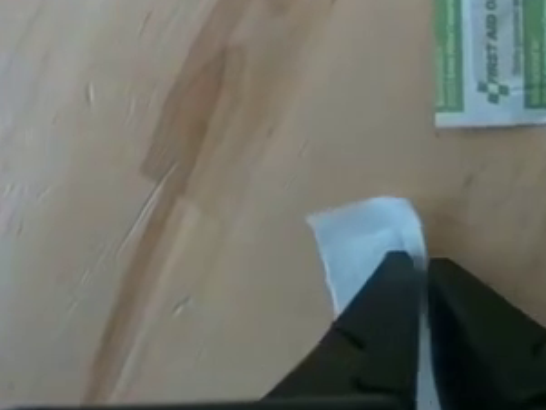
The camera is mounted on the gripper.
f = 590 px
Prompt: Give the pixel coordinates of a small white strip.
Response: 370,238

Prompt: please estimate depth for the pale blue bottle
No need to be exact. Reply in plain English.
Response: The camera can't see the pale blue bottle from here.

